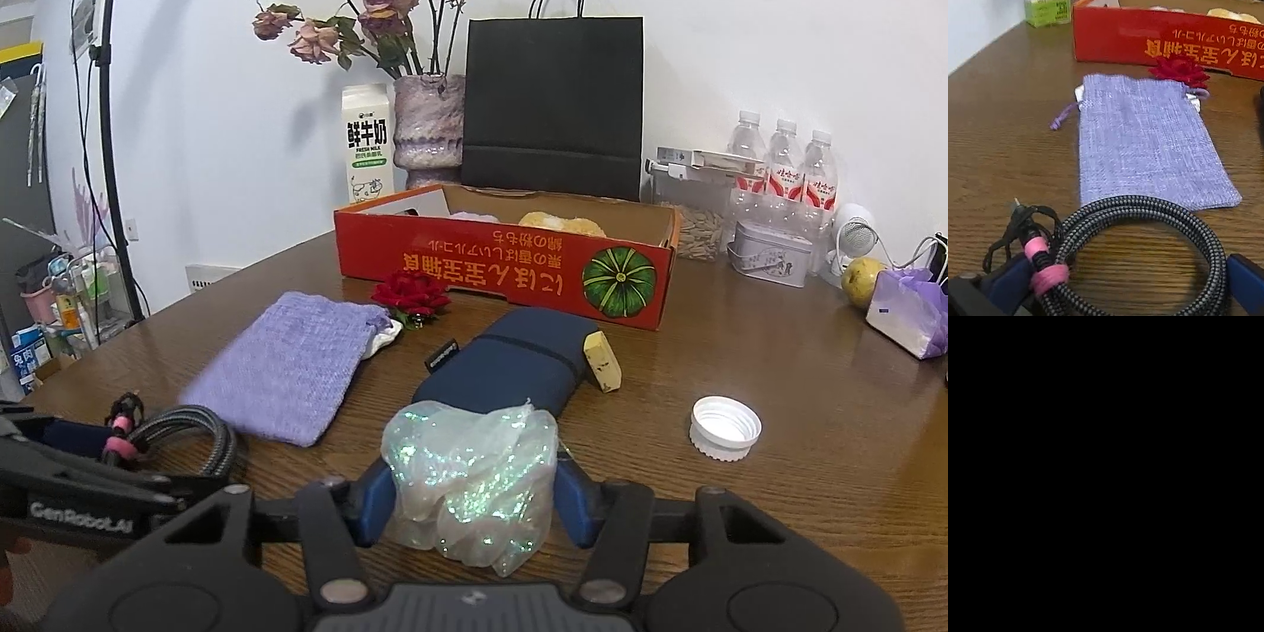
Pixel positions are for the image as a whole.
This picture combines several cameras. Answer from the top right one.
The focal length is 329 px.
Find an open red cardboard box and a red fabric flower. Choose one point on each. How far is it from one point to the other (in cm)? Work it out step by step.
Open red cardboard box: pixel (1199, 47), depth ≈ 34.2 cm
Red fabric flower: pixel (1180, 69), depth ≈ 29.8 cm
Difference across the image ≈ 5.2 cm
Depth difference = 34.2 − 29.8 = 4.4 cm
Total distance = √(difference across the image² + depth difference²) = √(5.2² + 4.4²) = 6.8 cm
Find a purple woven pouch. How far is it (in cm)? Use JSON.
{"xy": [1146, 139], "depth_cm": 21.9}
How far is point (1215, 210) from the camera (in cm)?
19.3
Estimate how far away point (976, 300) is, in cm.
7.7
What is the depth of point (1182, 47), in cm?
34.6
